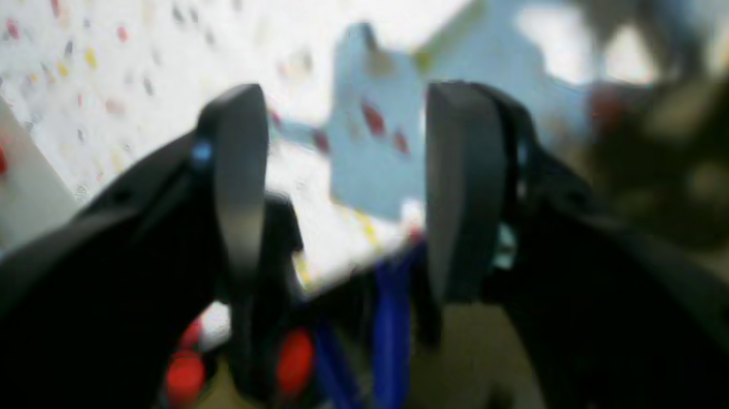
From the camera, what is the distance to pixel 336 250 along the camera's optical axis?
232 millimetres

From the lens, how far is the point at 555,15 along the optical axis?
122 mm

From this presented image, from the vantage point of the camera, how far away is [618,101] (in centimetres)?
12.3

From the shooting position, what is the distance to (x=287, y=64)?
0.628 feet

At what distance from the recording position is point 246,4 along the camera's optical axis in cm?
19.0

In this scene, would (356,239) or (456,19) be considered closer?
(456,19)

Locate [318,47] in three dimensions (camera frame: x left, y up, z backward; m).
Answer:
(0.016, 0.056, -0.178)

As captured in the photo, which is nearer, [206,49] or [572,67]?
[572,67]

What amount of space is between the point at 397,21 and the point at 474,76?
2.9 centimetres

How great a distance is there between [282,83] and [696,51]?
5.47 inches

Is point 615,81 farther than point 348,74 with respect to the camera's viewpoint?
No

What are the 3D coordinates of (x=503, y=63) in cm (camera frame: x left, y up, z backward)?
(-3.8, 3.8, -13.7)

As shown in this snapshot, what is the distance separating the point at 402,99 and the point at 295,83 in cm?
5.0

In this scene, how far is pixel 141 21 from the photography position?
243mm

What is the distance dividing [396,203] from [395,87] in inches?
1.81

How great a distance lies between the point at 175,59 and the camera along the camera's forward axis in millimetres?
240

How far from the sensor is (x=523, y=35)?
0.425ft

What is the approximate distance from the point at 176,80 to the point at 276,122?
0.072m

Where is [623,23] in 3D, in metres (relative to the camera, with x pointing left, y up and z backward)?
(-0.059, 0.041, -0.114)

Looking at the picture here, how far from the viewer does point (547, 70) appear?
0.428 feet

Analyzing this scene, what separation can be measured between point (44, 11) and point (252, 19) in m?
0.206
